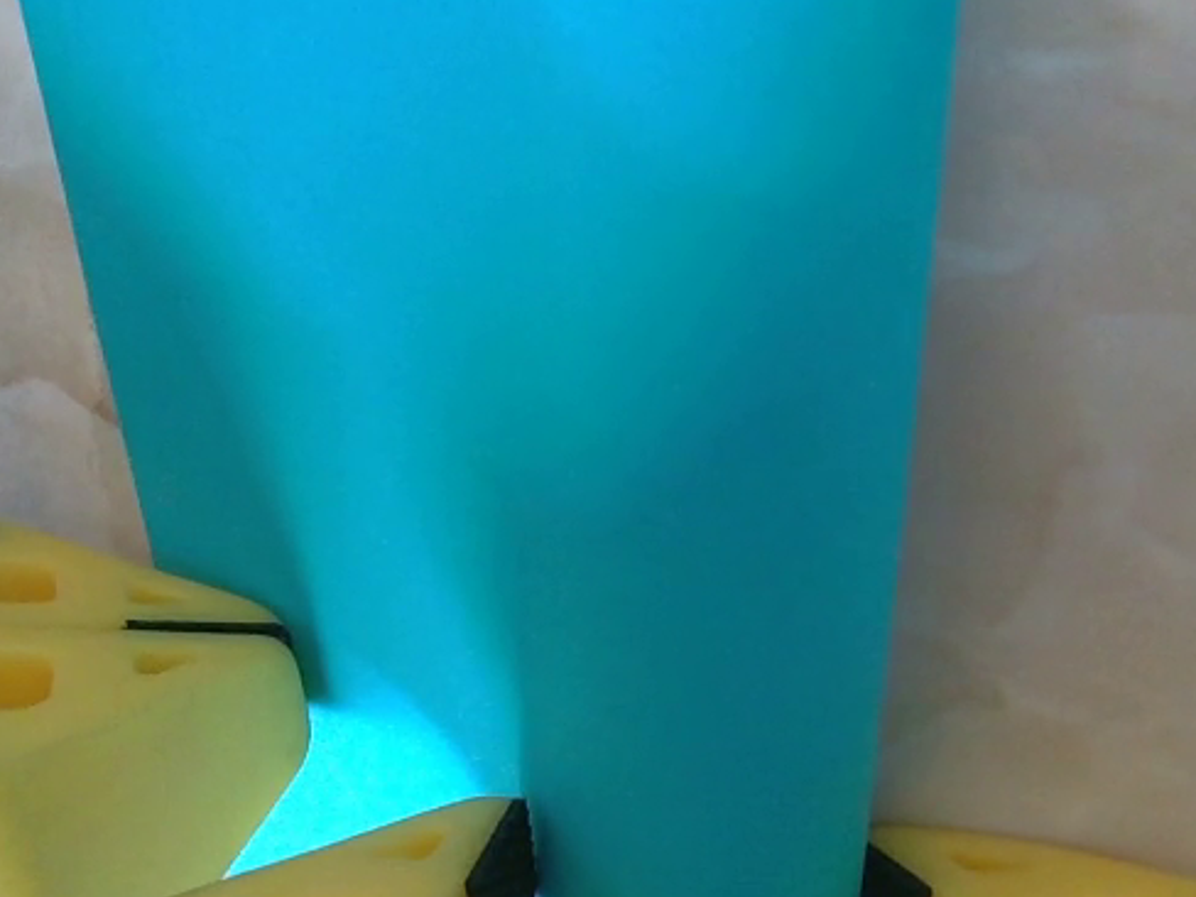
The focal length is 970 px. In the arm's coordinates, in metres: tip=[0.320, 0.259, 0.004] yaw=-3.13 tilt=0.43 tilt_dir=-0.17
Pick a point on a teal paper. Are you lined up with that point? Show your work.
Teal paper: at (501, 209)
Going straight down, the gripper lands at: (707, 842)
Error right in the picture ~ -0.014 m
Error up in the picture ~ 0.059 m
Picture right, in the arm's axes = (cos(yaw), sin(yaw)) = (cos(-3.13), sin(-3.13)) = (-1.000, -0.012)
Picture up, in the arm's axes = (-sin(yaw), cos(yaw)) = (0.012, -1.000)
Move = error right * picture right + error up * picture up = -0.014 * (-1.000, -0.012) + 0.059 * (0.012, -1.000) = (0.015, -0.059) m
Target = tip + move = (0.320, 0.259) + (0.015, -0.059) = (0.335, 0.200) m
Distance to move = sqrt(0.015**2 + (-0.059)**2) = 0.061 m
Lined up (within 0.02 m)? 0.061 >= 0.02, so no
